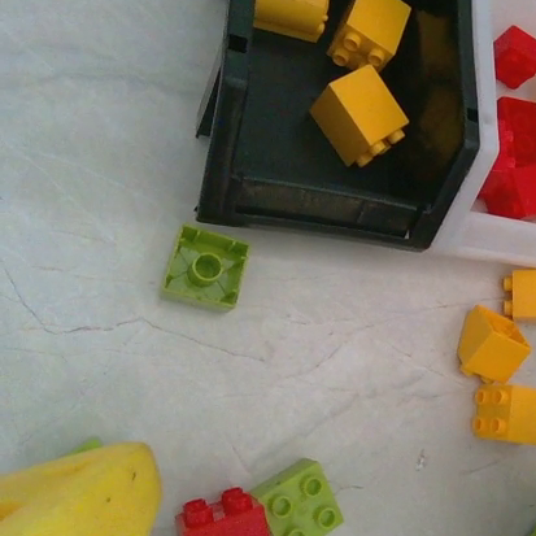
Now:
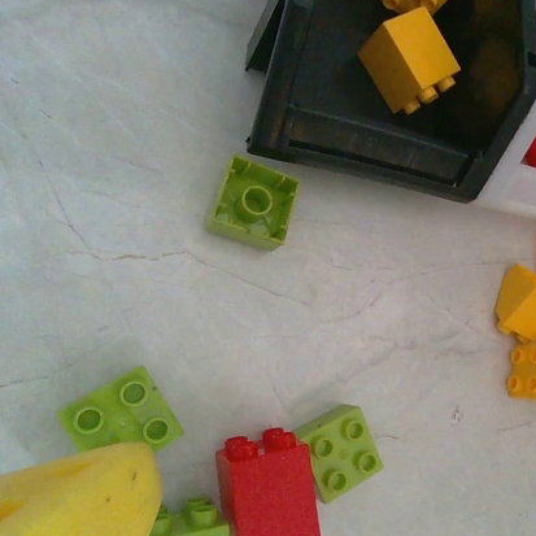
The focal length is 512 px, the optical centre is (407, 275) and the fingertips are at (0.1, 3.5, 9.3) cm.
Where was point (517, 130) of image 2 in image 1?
[462, 182]
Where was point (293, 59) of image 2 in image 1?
[232, 133]
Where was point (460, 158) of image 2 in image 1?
[409, 211]
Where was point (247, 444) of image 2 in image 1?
[203, 509]
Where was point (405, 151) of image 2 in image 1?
[354, 208]
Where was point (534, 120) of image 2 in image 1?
[478, 171]
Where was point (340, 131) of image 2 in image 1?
[287, 194]
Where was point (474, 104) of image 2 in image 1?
[425, 154]
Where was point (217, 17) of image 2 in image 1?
[167, 87]
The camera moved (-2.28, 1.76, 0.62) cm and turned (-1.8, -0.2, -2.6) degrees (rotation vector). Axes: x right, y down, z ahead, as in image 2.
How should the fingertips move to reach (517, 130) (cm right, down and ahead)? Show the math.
Same point in image 1: (462, 182)
Lens distortion: small
Corrected for the turn = (462, 182) rotated by (1.8, 0.2, 2.6) degrees = (469, 168)
Disparity in x = 469 − 517 = -48 px
Pixels from centre = 469 − 407 = 62 px
Depth = (focal length × move right − pixels from centre × move ahead) ÷ disparity = (512 × (-2.28) − 62 × 0.62) ÷ (-48) = (-1167.36 − 38.44) ÷ (-48) = -1205.8 ÷ (-48) = 25.1 cm
Right of the camera = (x − centre x) × depth ÷ focal length = (517 − 407) × 25.1 ÷ 512 = 5.4 cm
Down from the camera = (y − centre y) × depth ÷ focal length = (130 − 275) × 25.1 ÷ 512 = -7.1 cm
From the fingertips = (right, down, depth) − fingertips = (5.4, -7.1, 25.1) − (0.1, 3.5, 9.3) = (5.3, -10.6, 15.8) cm
Between the fingers? no
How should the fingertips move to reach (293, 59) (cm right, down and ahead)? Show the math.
Same point in image 1: (232, 133)
Lens distortion: small
Corrected for the turn = (232, 133) rotated by (1.8, 0.2, 2.6) degrees = (239, 108)
Disparity in x = 239 − 293 = -54 px
Pixels from centre = 239 − 407 = -168 px
Depth = (focal length × move right − pixels from centre × move ahead) ÷ disparity = (512 × (-2.28) − (-168) × 0.62) ÷ (-54) = (-1167.36 − (-104.16)) ÷ (-54) = -1063.2 ÷ (-54) = 19.7 cm
Right of the camera = (x − centre x) × depth ÷ focal length = (293 − 407) × 19.7 ÷ 512 = -4.4 cm
Down from the camera = (y − centre y) × depth ÷ focal length = (59 − 275) × 19.7 ÷ 512 = -8.3 cm
From the fingertips = (right, down, depth) − fingertips = (-4.4, -8.3, 19.7) − (0.1, 3.5, 9.3) = (-4.5, -11.8, 10.4) cm
Between the fingers? no
